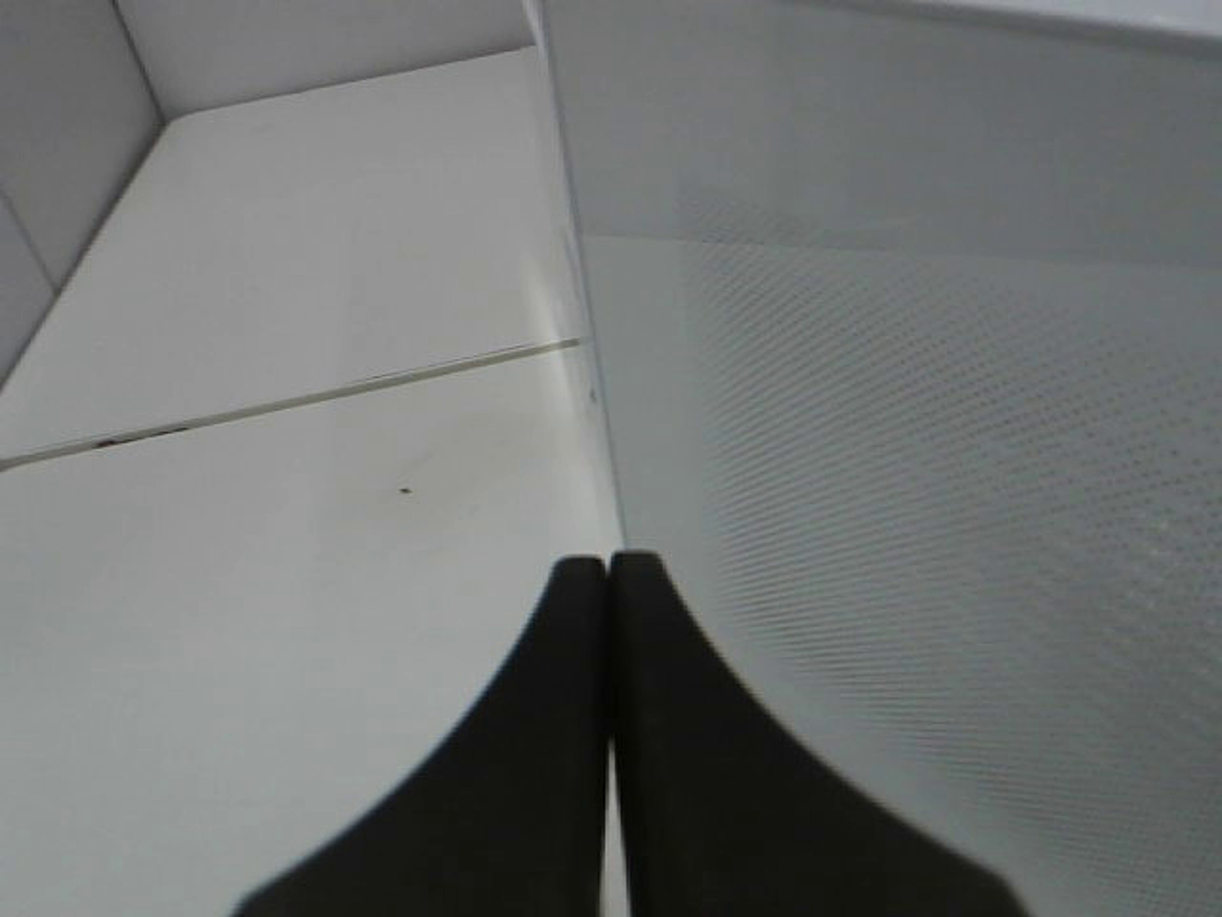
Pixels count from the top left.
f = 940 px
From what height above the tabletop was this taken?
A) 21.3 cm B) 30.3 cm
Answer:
B
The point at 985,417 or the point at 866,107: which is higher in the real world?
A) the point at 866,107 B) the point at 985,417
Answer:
A
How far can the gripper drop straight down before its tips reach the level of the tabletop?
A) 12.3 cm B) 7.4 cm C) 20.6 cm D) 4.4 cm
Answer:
C
